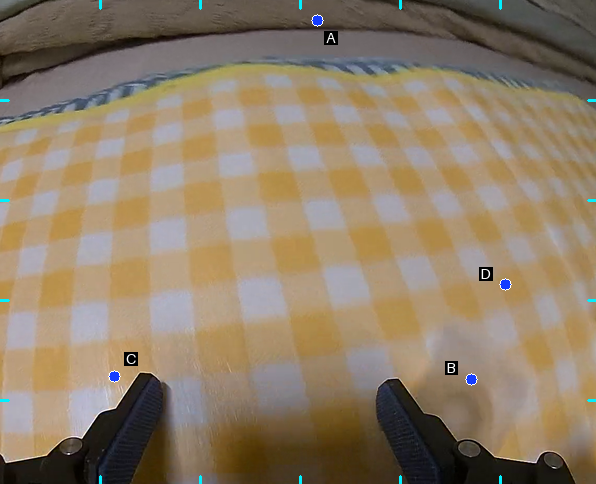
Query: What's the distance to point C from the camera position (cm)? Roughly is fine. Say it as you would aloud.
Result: ten centimetres
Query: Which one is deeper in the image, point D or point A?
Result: point A
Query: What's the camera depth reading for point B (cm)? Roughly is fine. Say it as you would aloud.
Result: eleven centimetres
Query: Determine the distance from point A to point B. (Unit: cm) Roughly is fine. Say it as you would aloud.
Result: thirty-nine centimetres
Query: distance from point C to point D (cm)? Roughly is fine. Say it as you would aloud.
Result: seventeen centimetres
